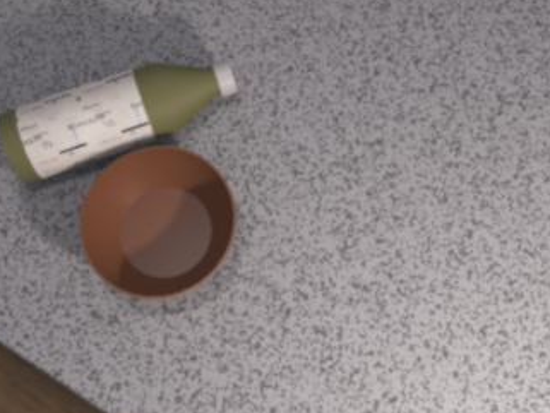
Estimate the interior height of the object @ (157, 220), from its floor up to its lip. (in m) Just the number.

0.037

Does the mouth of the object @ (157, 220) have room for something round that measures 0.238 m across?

no

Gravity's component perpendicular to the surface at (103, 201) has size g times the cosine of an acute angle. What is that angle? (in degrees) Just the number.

61

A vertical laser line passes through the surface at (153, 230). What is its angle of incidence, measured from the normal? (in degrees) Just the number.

0

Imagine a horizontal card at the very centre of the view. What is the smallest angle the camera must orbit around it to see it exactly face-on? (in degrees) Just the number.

16

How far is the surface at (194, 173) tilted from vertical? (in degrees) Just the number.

31

